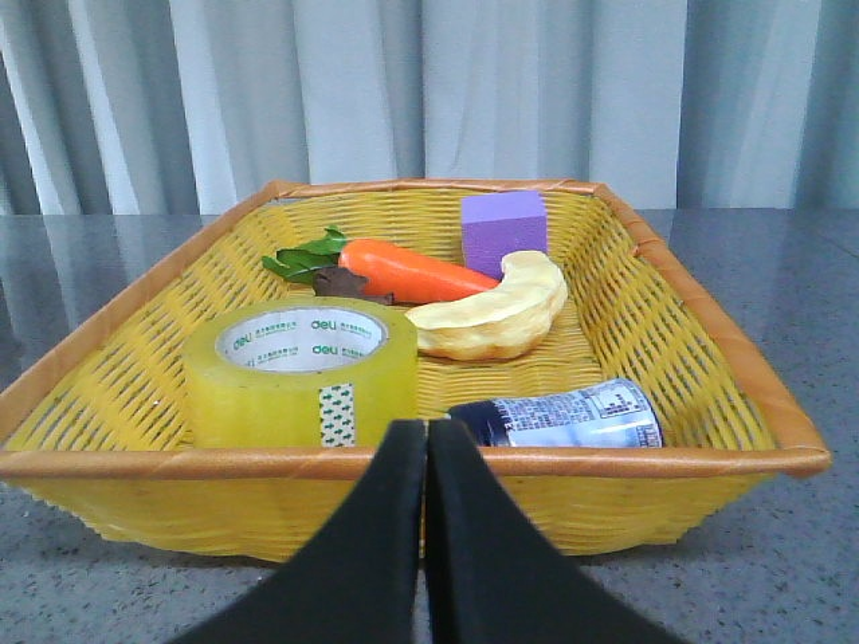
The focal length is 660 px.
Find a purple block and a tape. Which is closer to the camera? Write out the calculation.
Purple block: pixel (502, 222), depth ≈ 45.0 cm
Tape: pixel (261, 395), depth ≈ 26.2 cm
Compare the depths: 26.2 < 45.0
Closer: tape
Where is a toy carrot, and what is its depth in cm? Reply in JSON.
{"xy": [419, 278], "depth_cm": 45.0}
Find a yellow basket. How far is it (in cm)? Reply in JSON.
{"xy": [94, 430], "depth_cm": 26.8}
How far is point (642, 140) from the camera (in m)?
0.686
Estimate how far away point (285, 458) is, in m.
0.202
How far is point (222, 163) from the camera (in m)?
0.730
